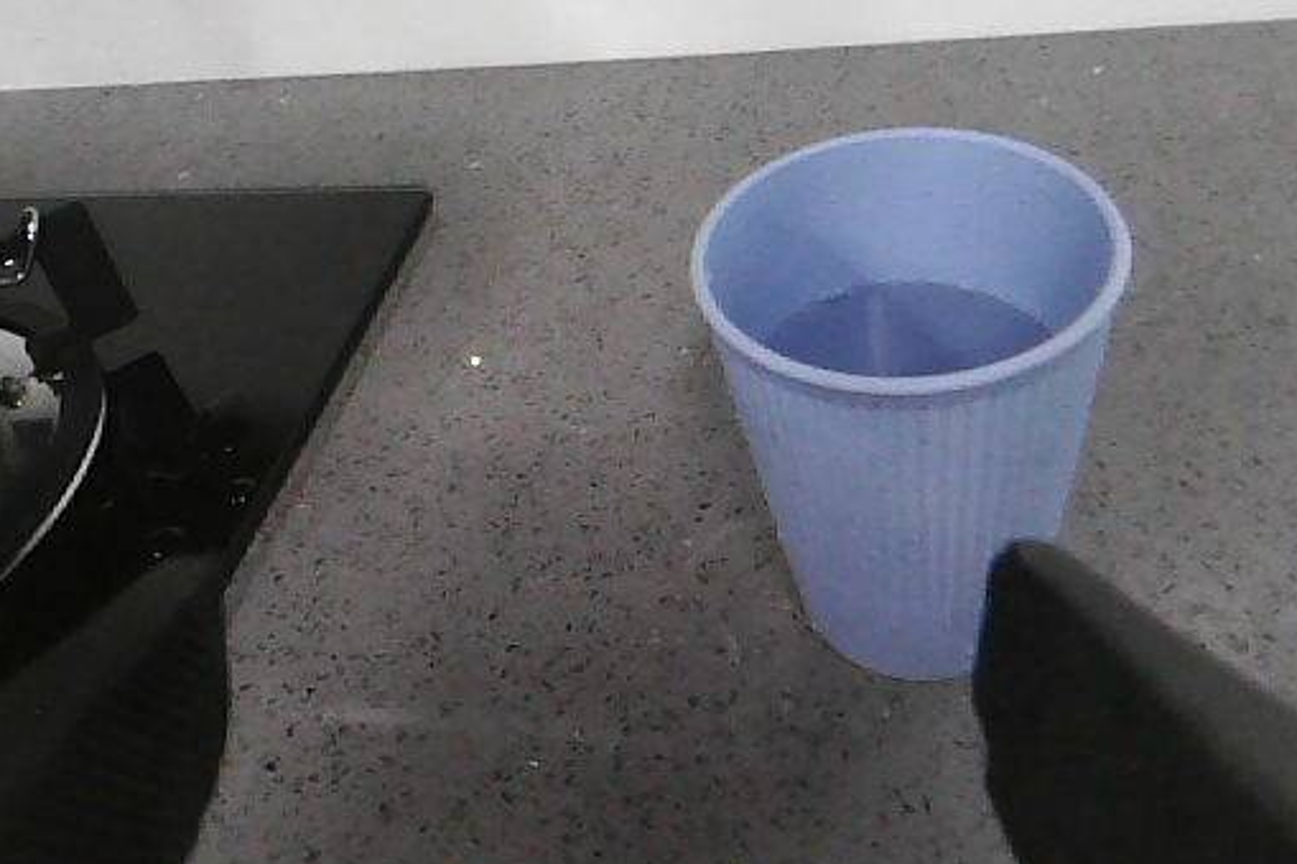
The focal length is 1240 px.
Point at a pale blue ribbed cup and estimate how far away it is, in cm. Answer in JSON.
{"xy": [910, 388], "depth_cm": 21.3}
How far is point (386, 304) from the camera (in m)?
0.45
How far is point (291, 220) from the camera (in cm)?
48.2
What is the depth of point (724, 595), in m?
0.32
